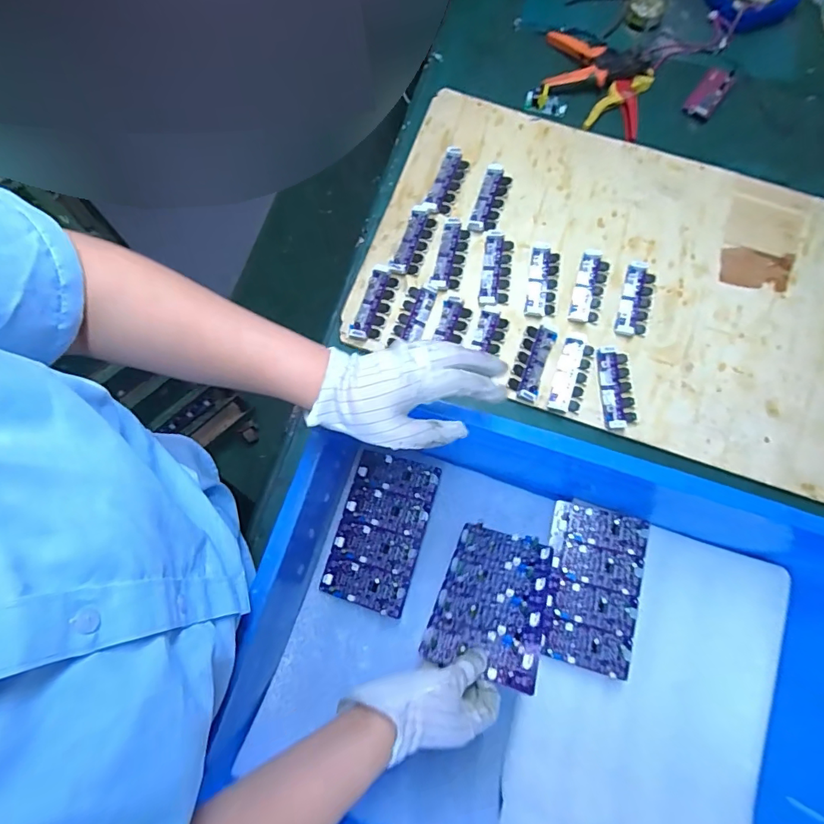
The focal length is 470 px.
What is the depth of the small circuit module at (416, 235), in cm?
74.6
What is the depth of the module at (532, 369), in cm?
70.1
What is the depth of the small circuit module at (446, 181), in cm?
77.3
